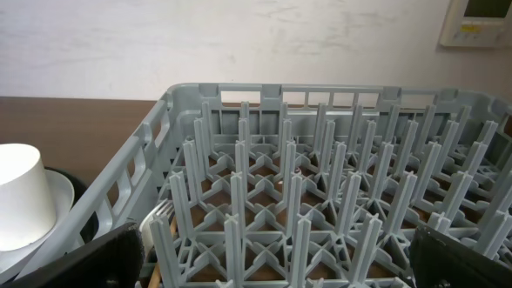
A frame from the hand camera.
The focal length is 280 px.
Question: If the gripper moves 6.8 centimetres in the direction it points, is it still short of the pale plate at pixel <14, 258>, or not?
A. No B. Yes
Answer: B

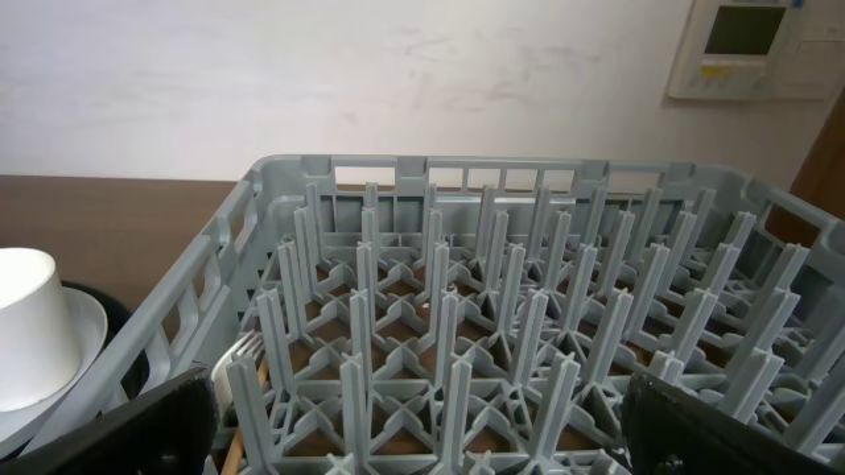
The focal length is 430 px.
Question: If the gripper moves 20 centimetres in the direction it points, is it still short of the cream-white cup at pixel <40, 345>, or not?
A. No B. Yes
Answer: A

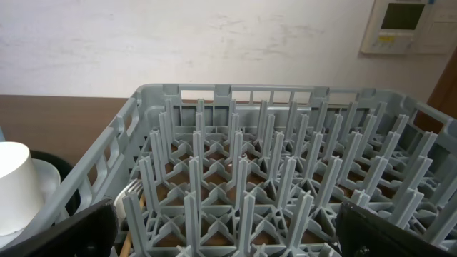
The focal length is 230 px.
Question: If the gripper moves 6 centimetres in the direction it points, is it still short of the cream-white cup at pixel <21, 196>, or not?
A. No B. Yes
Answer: B

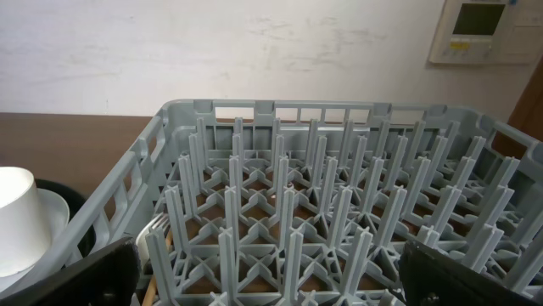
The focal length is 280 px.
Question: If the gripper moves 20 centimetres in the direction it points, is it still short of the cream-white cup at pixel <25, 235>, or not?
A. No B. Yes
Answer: A

